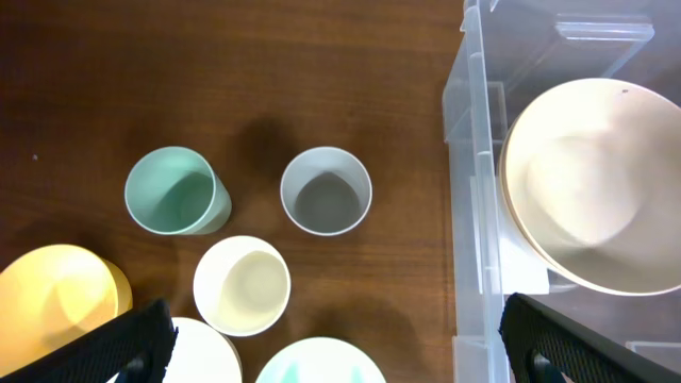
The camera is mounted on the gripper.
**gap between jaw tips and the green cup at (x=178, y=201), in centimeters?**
approx 31.9 cm

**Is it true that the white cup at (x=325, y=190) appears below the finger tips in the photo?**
No.

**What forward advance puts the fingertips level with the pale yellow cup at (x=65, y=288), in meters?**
Around 0.197 m to go.

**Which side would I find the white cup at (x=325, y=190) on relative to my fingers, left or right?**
Left, no doubt.

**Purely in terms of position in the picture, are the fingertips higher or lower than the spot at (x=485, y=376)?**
In the picture, the fingertips appear higher than the spot at (x=485, y=376).

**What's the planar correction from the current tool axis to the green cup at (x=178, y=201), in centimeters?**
To center the green cup at (x=178, y=201) on the tool axis, the gripper moves 17.2 cm left and 9.6 cm down.

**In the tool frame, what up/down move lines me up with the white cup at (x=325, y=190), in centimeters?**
In the tool frame, the vertical correction needed to align with the white cup at (x=325, y=190) is 9.2 cm down.

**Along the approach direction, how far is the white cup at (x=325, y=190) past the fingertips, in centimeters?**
26.8 cm more.

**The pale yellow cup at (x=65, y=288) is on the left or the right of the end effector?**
Easy: left.

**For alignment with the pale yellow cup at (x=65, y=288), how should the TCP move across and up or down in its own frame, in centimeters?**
The gripper should go 28.0 cm left and 16.9 cm down.

